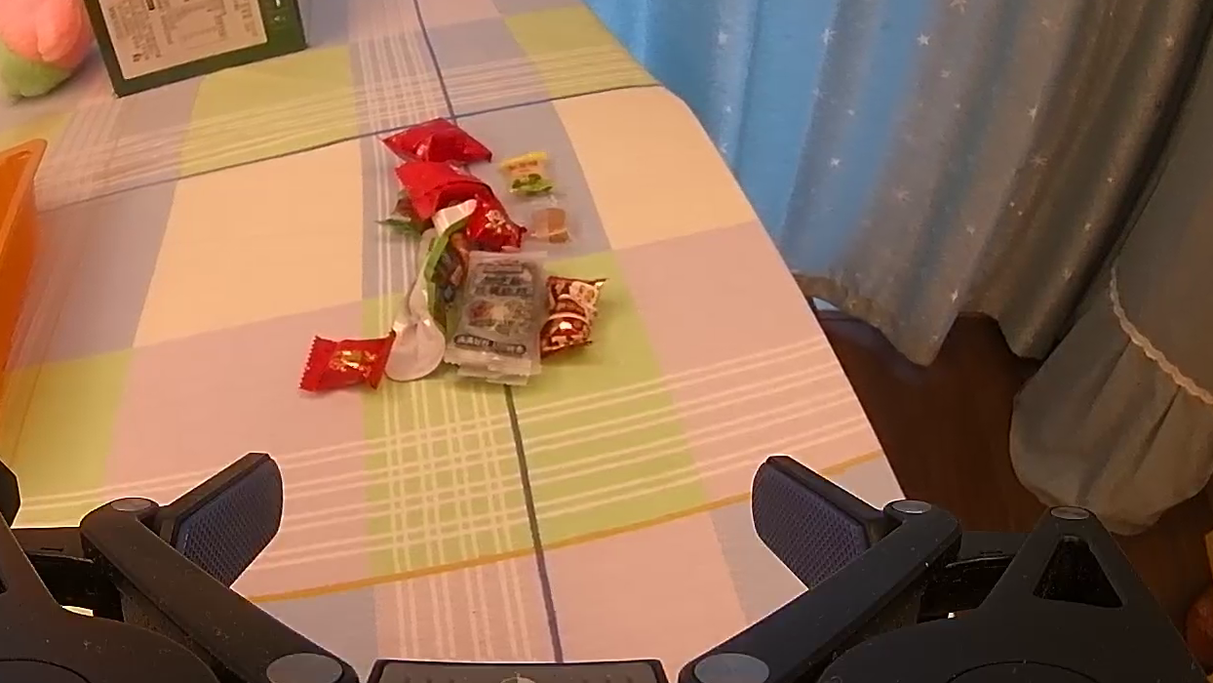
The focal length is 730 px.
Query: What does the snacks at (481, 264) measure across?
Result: 4.7 cm, roughly.
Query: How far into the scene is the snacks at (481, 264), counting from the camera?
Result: 39.9 cm.
